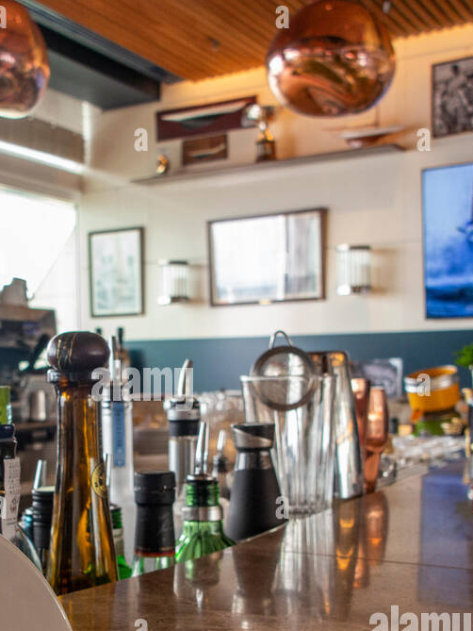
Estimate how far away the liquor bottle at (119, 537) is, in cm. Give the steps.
Endpoints: (116, 505), (125, 579)
Physical span ≈ 9.3 cm
Span in the image = √((125 − 116)² + (579 − 505)²) = 75 px
Focal length ≈ 860 px
Distance from the camera = focal length × physical span / span in the image = 860 × 9.3 / 75 = 106.6 cm
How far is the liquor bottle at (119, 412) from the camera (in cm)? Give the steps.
Endpoints: (114, 336), (119, 506)
Physical span ≈ 25.5 cm
Span in the image = √((119 − 114)² + (506 − 336)²) = 170 px
Distance from the camera = focal length × physical span / span in the image = 860 × 25.5 / 170 = 129.0 cm
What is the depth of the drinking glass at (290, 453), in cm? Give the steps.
Endpoints: (288, 376), (291, 515)
Physical span ≈ 22.2 cm
Span in the image = √((291 − 288)² + (515 − 376)²) = 139 px
Distance from the camera = focal length × physical span / span in the image = 860 × 22.2 / 139 = 137.4 cm
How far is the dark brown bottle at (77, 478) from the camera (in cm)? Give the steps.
Endpoints: (81, 330), (80, 589)
Physical span ≈ 24.7 cm
Span in the image = √((81 − 80)² + (589 − 330)²) = 259 px
Distance from the camera = focal length × physical span / span in the image = 860 × 24.7 / 259 = 82.0 cm
